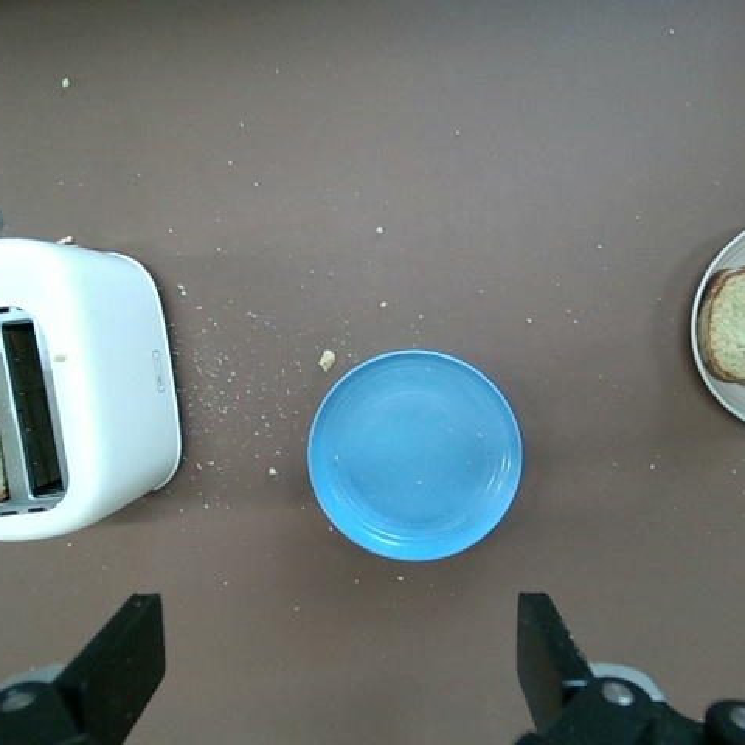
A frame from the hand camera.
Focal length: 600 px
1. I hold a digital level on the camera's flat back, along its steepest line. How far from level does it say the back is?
6°.
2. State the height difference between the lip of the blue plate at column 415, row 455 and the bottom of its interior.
19 millimeters.
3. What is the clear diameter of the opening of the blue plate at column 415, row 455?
184 millimeters.
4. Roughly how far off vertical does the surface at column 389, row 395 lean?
81°.
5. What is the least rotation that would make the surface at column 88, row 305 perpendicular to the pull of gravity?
85°.
